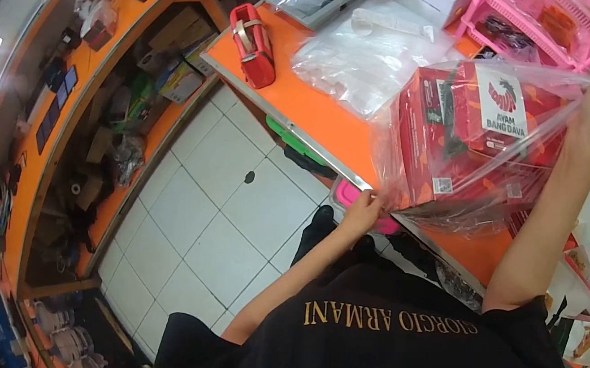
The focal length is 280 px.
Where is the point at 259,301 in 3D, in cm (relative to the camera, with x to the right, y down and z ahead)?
(-6.1, 18.0, 39.6)

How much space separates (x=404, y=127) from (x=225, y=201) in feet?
4.403

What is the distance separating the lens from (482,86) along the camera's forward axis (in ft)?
0.751

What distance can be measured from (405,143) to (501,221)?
0.334 m

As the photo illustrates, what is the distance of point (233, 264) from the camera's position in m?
1.467

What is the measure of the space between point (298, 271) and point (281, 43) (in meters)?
0.523

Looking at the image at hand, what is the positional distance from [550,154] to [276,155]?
139.5 cm

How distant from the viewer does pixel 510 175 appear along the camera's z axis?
0.264 m

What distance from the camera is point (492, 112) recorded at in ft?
0.732

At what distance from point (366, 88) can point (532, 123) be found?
36.6 cm

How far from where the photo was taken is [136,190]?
161.9 centimetres

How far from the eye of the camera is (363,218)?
42.7 cm

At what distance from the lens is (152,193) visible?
165.7 centimetres

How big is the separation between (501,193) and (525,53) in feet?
1.754

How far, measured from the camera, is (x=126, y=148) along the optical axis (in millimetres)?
1404

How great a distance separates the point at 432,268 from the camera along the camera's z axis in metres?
1.160

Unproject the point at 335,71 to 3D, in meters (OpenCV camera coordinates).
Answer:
(0.076, -0.231, 0.527)

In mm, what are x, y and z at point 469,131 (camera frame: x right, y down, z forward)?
(167, -54, 225)
